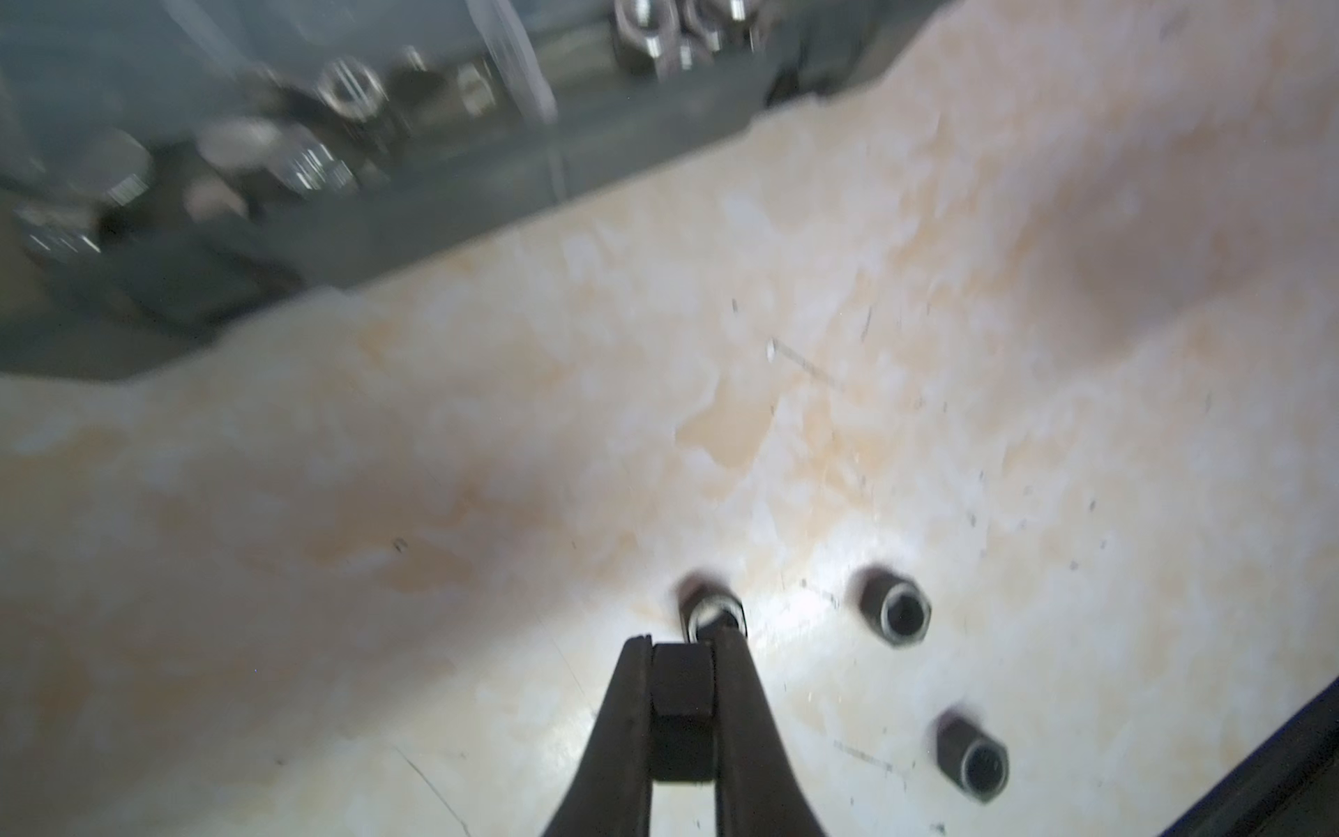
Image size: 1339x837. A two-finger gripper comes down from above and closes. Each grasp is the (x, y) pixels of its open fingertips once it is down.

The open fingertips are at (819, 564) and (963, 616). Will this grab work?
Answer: Yes

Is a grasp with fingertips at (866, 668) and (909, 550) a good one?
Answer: Yes

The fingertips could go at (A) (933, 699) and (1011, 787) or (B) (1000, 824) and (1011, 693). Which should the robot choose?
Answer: A

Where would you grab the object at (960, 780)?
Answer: [[937, 809], [991, 700]]

